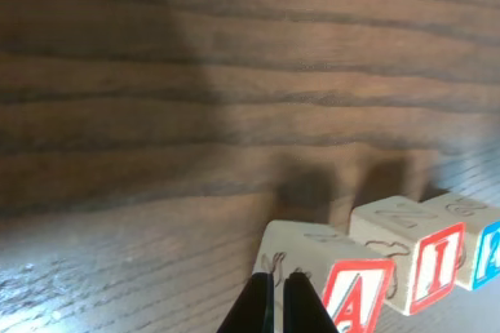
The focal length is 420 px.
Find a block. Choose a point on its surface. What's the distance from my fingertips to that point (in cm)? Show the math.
Where the fingertips would meet: at (271, 293), depth ≈ 9.5 cm
Block: at (411, 232), depth ≈ 14.2 cm
Ahead = object depth − fingertip depth = 14.2 − 9.5 = 4.7 cm
Right of the fingertips ≈ 4.7 cm
Down from the fingertips ≈ -0.4 cm
Total distance = √(ahead² + right² + down²) = √(4.7² + 4.7² + (-0.4)²) = 6.7 cm
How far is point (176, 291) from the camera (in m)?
0.119
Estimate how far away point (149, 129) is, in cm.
10.2
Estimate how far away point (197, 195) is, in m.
0.115
